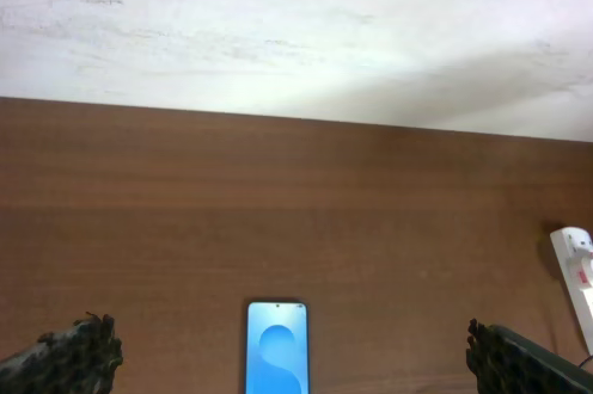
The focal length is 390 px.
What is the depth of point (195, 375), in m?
0.430
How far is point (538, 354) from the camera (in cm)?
7.6
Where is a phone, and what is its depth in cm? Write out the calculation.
Pixel: (275, 337)
Opposite edges: (246, 360), (307, 360)
Size in the image = 307 - 246 = 61 px
Physical size ~ 7.2 cm
Depth = focal length * physical size / size in the image = 390 * 7.2 / 61 = 46.0 cm
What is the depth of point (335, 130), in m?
0.620
